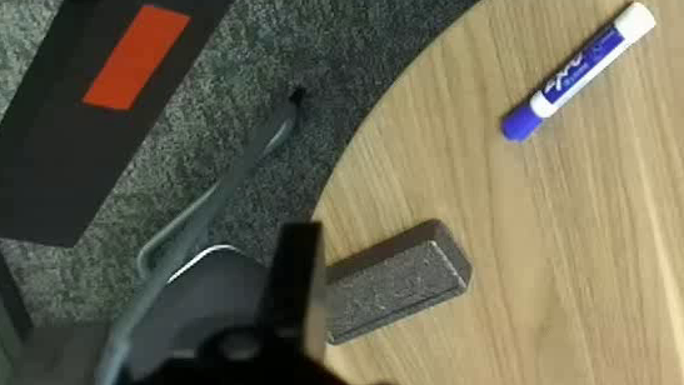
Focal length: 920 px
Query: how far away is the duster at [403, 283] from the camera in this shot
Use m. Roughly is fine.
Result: 0.68m
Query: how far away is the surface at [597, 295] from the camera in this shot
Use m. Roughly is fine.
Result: 0.66m
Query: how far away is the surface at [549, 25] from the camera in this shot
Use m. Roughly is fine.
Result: 0.57m
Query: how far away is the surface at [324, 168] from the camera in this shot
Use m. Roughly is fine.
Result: 1.53m
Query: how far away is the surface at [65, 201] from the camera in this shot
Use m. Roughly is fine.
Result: 0.30m
